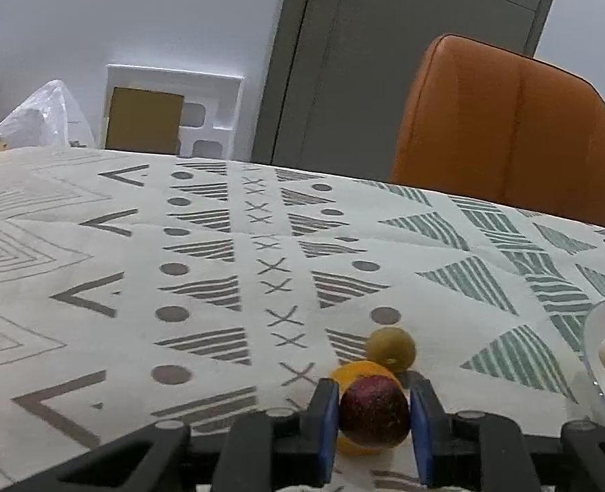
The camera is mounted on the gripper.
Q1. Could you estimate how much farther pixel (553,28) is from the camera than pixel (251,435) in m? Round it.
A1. 1.39 metres

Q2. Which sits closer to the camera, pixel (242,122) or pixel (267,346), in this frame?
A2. pixel (267,346)

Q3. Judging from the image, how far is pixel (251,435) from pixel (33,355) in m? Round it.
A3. 0.18 metres

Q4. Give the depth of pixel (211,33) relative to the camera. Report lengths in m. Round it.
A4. 1.51 metres

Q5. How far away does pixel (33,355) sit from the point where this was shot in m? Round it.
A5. 0.22 metres

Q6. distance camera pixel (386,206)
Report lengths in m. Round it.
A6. 0.45 metres

